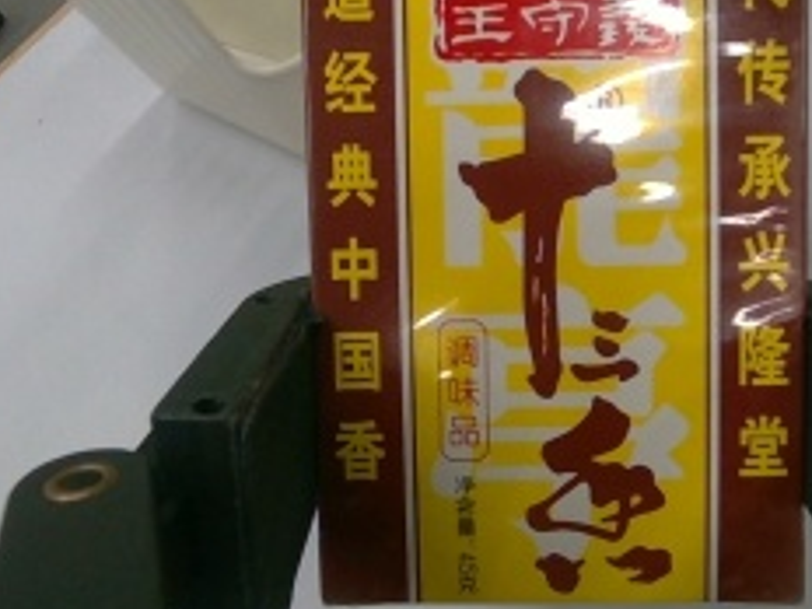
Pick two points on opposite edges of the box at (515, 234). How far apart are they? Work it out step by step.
True span: about 5.2 cm
Edges: (316, 236), (802, 232)
Span in the image = sqrt((802 - 316)^2 + (236 - 232)^2) = 486 px
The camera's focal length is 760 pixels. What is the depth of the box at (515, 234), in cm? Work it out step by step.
Depth = focal length * true span / span in the image = 760 * 5.2 / 486 = 8.1 cm
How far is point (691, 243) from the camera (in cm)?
8.0
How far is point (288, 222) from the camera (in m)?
0.252
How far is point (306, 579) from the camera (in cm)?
18.3
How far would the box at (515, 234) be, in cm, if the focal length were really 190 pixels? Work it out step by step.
Depth = focal length * true span / span in the image = 190 * 5.2 / 486 = 2.0 cm
